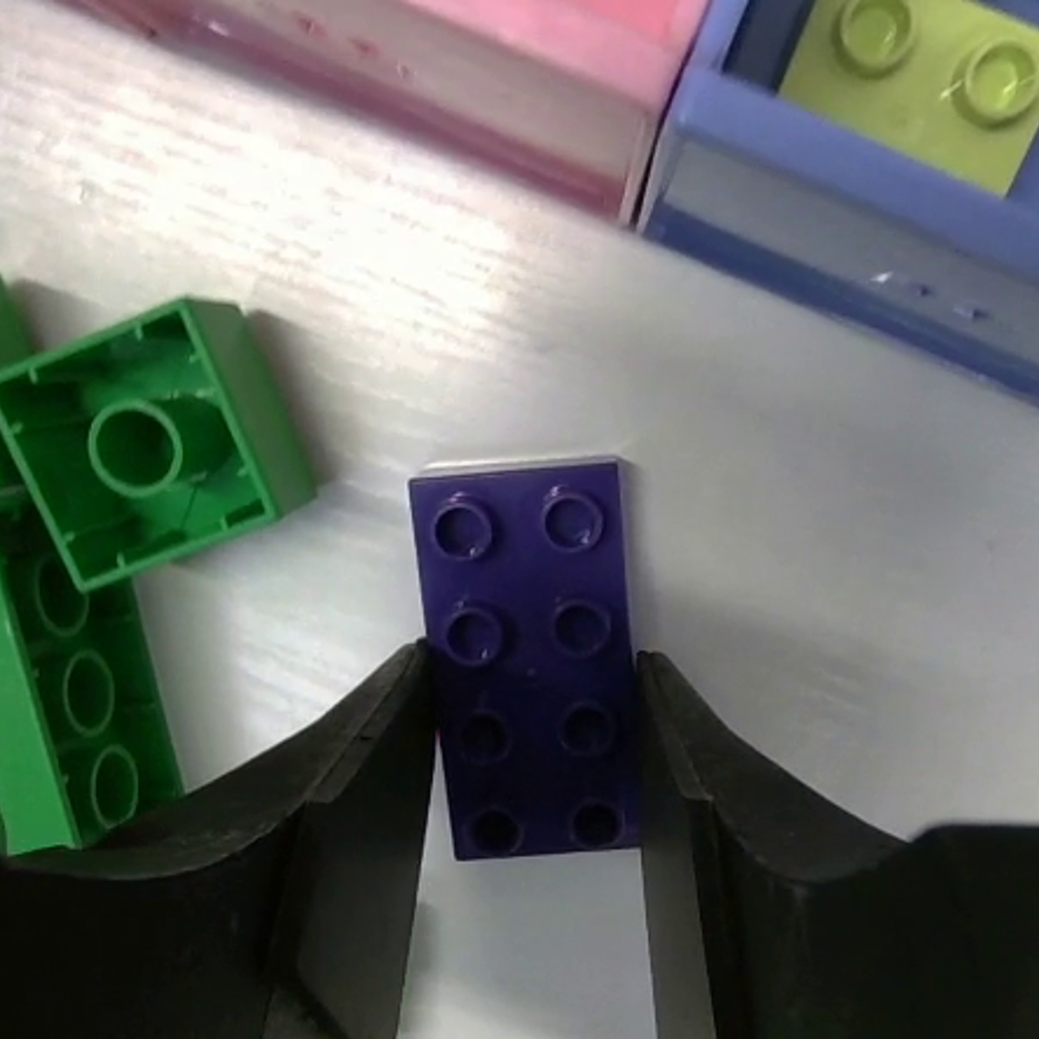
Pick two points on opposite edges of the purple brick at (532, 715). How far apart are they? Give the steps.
Physical span: about 6.3 cm
Edge pixels: (513, 467), (543, 852)
Span in the image = sqrt((543 - 513)^2 + (852 - 467)^2) = 386 px
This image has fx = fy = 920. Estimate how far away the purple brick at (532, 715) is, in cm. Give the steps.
Distance = focal length * physical span / span in the image = 920 * 6.3 / 386 = 15.0 cm
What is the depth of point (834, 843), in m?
0.073
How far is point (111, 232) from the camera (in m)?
0.138
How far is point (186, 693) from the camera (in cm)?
15.4
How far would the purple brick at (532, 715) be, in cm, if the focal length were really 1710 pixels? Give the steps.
Distance = focal length * physical span / span in the image = 1710 * 6.3 / 386 = 27.9 cm
